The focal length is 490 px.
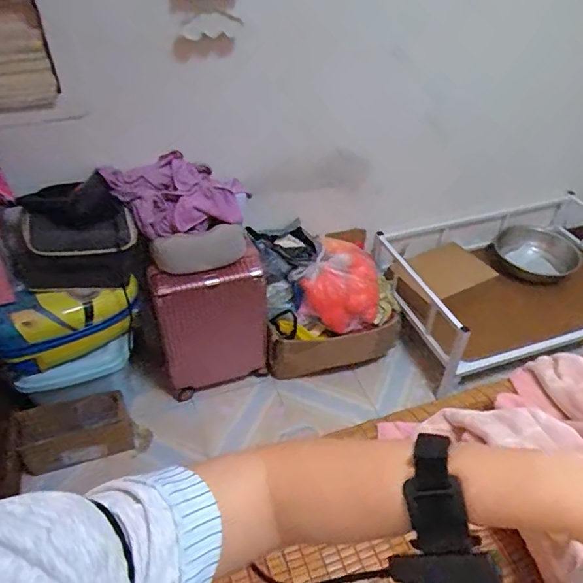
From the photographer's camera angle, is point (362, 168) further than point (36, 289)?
Yes

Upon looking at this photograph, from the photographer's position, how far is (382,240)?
6.086ft

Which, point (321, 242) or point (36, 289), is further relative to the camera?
point (321, 242)

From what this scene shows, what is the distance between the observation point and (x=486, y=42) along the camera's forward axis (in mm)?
1541

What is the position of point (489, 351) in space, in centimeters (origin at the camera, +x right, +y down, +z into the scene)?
(71.6, 21.9, 178.1)

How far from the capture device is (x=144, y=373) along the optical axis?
143.8cm

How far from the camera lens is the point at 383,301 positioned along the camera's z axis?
171.2cm

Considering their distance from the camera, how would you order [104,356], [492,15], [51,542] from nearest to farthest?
1. [51,542]
2. [104,356]
3. [492,15]

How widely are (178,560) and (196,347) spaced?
1.23 metres

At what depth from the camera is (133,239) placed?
119.1 centimetres

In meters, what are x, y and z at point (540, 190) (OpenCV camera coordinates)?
(1.058, -0.429, 2.091)

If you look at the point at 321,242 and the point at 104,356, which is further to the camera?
the point at 321,242

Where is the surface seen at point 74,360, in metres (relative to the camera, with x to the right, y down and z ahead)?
(-0.568, 0.181, 1.289)

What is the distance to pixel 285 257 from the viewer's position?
60.06 inches

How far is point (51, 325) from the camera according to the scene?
121.9cm

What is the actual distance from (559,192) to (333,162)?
3.876 ft

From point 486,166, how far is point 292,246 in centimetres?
87.3

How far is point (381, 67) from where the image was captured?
4.777ft

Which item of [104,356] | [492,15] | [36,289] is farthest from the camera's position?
[492,15]

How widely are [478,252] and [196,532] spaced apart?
84.16 inches

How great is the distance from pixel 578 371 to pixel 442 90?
965mm

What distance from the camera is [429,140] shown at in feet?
5.50

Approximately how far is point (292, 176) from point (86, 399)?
903 mm
